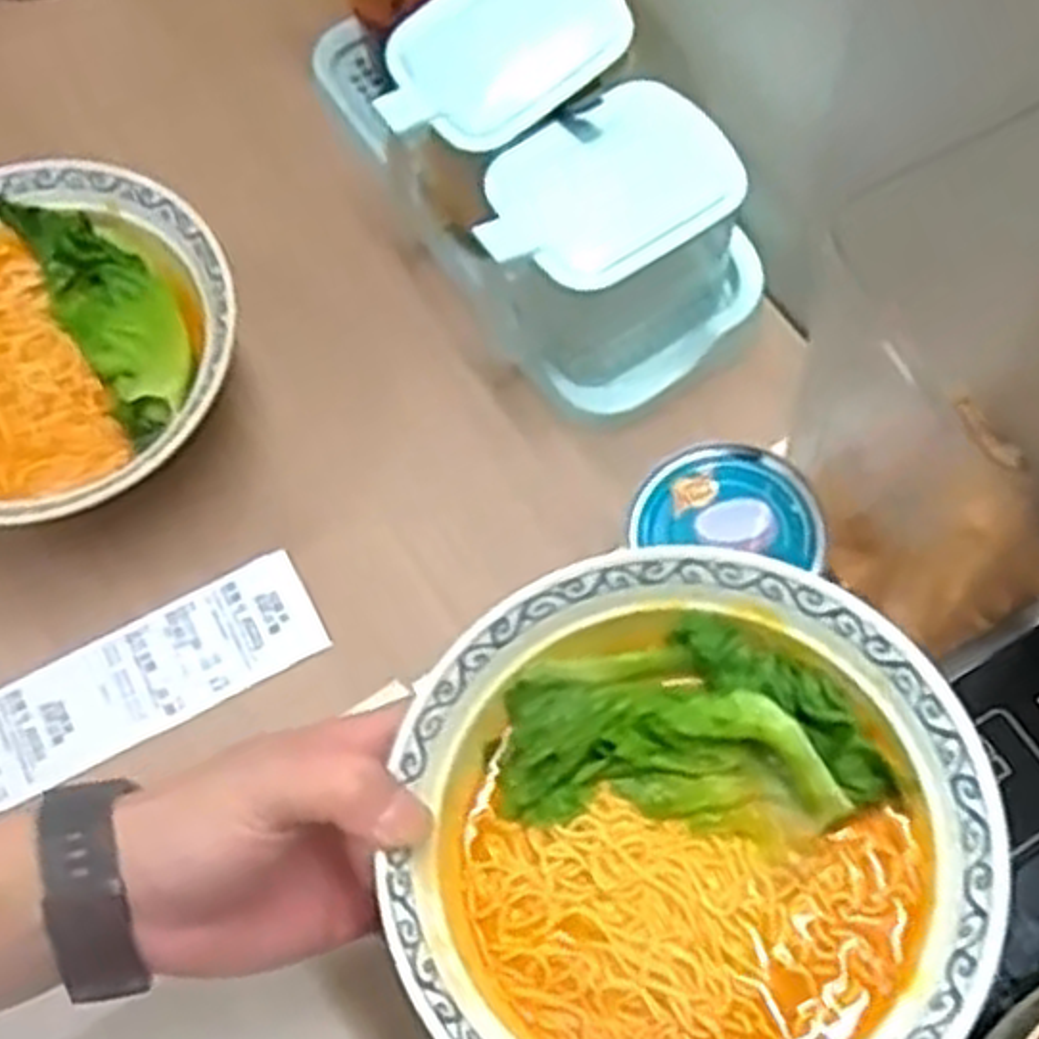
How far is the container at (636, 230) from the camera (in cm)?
59.0
